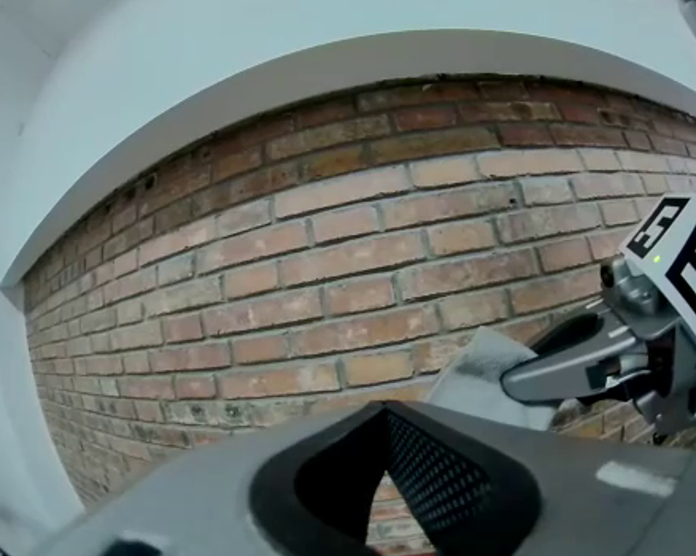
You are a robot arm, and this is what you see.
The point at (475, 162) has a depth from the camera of 36 cm.
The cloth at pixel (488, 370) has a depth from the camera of 16 cm.
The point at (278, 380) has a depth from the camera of 39 cm.
